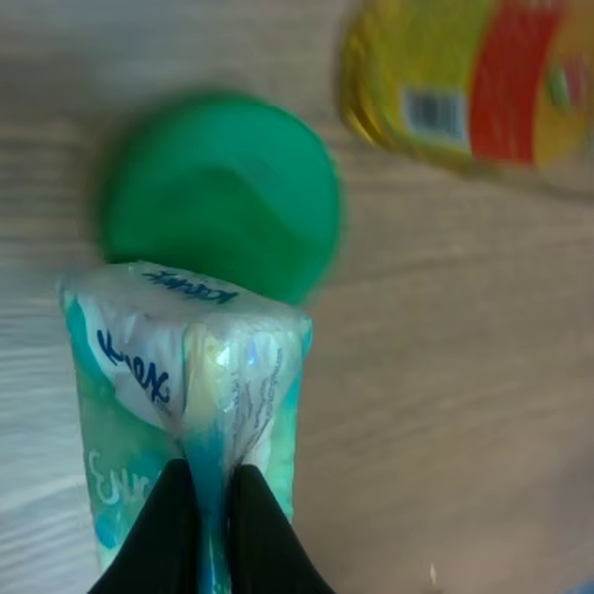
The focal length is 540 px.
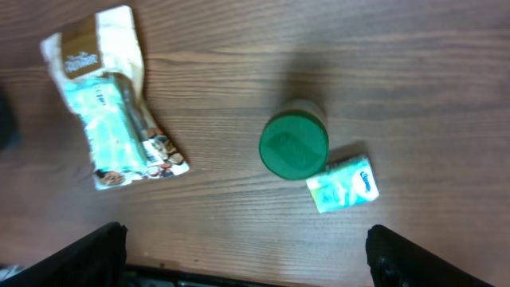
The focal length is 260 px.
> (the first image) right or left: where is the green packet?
left
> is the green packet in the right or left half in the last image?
right
